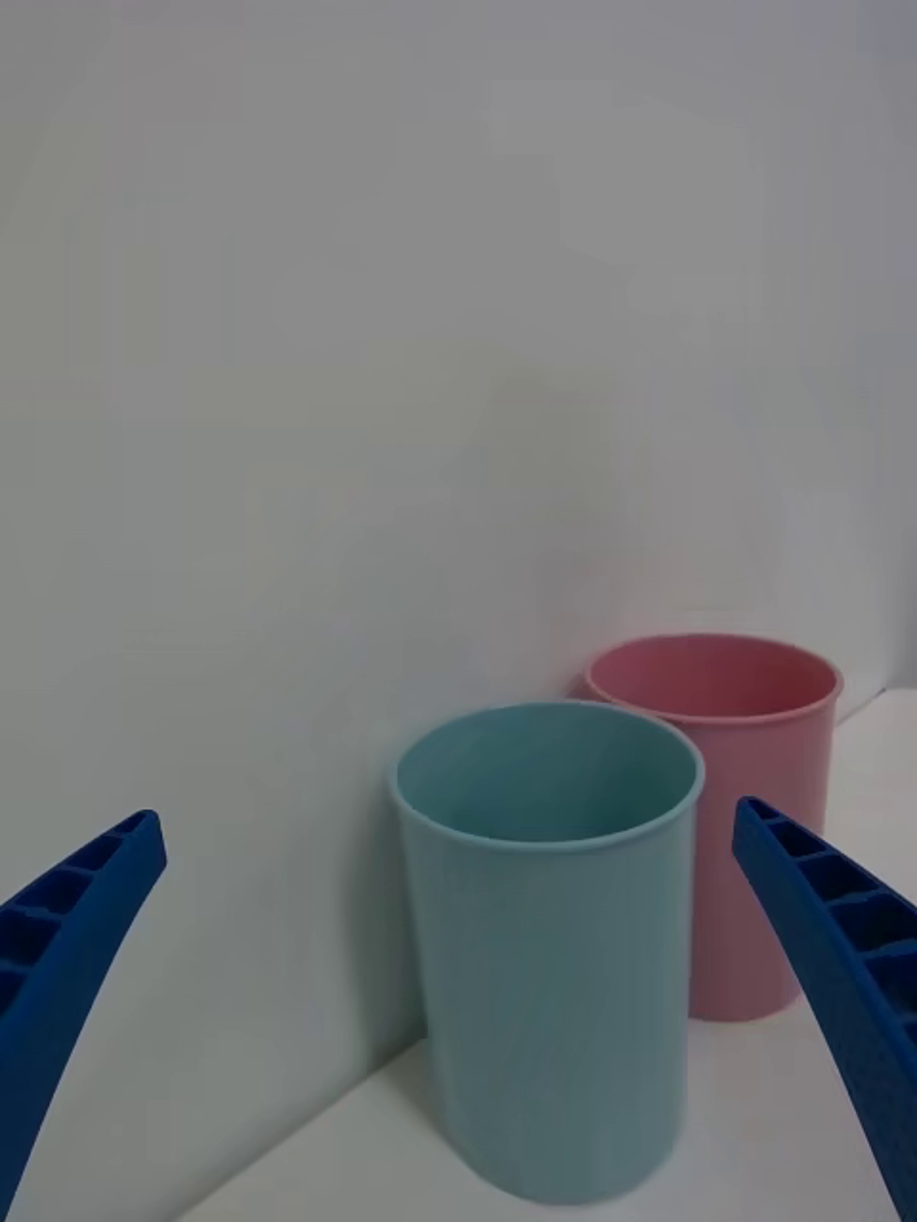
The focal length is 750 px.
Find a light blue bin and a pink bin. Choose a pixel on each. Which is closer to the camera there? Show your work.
Light blue bin: at (553, 957), depth ~ 34.9 cm
Pink bin: at (746, 760), depth ~ 44.3 cm
Compare the depths: 34.9 < 44.3
Answer: light blue bin
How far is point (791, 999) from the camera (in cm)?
50.7
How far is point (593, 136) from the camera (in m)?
0.475
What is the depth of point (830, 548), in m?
0.787
